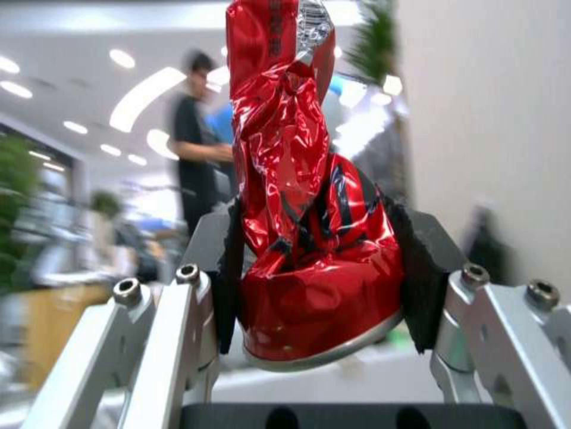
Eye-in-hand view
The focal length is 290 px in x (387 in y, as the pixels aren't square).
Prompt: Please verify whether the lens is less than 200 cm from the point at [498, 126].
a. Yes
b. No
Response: a

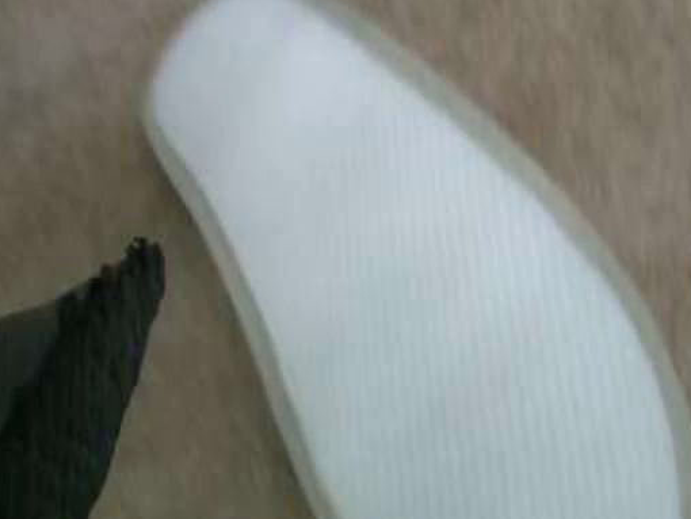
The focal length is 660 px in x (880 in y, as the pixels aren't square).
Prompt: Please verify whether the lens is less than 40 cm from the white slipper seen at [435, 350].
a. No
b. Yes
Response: b

